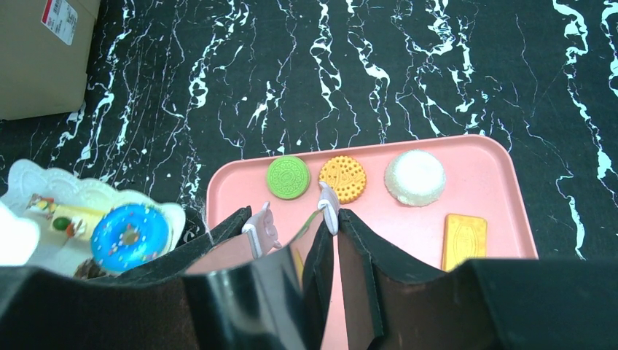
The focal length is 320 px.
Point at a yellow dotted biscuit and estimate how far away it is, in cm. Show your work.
Pixel: (342, 173)
Endpoints: (329, 160), (360, 194)
Apparent size = √((360 - 329)² + (194 - 160)²) = 46 px
Actual size ≈ 4.7 cm
Distance = focal length × actual size / apparent size = 320 × 4.7 / 46 = 32.7 cm
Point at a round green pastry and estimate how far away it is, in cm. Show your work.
Pixel: (288, 176)
Endpoints: (267, 177), (310, 177)
Apparent size = 310 - 267 = 43 px
Actual size ≈ 4.5 cm
Distance = focal length × actual size / apparent size = 320 × 4.5 / 43 = 33.5 cm
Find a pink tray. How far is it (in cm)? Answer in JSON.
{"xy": [482, 193], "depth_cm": 30.5}
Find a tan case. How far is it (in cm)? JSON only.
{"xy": [44, 76], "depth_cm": 34.6}
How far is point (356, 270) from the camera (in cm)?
8.7
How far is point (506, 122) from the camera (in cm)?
32.5
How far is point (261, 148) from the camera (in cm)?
35.7
